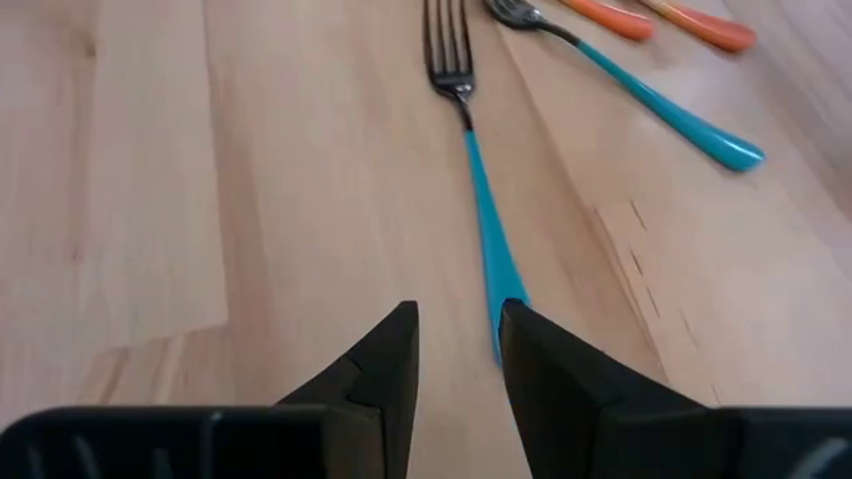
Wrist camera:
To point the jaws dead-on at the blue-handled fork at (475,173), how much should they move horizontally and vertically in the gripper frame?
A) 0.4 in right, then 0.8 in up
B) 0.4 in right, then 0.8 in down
A)
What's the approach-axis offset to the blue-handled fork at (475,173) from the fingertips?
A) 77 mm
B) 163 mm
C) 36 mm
A)
